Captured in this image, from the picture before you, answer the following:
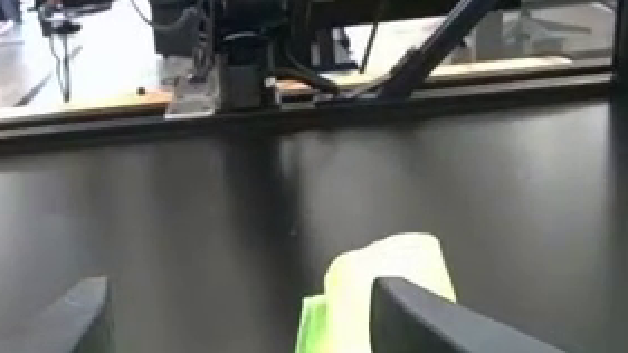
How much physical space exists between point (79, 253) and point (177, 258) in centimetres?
7.5

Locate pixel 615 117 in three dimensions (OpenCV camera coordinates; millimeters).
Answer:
(246, -49, 662)

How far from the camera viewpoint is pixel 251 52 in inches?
27.85

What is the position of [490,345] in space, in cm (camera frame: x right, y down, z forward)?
(1.9, 1.9, 8.4)

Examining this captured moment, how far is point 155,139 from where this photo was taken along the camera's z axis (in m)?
0.705

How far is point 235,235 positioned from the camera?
0.503 m

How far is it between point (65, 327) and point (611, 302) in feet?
1.214

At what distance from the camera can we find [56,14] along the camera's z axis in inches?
45.20

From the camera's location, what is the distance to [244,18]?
68.6 centimetres

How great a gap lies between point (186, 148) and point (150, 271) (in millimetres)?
227

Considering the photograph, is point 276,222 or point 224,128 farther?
point 224,128

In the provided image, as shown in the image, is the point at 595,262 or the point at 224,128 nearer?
the point at 595,262

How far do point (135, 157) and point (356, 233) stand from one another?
263 millimetres

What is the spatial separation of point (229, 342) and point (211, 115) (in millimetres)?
368

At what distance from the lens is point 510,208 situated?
1.689 ft

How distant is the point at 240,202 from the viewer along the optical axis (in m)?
0.555

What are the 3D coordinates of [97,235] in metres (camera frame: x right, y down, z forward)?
(-0.160, 0.044, 0.515)

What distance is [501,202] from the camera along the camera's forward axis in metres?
0.523

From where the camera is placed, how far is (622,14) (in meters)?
0.716
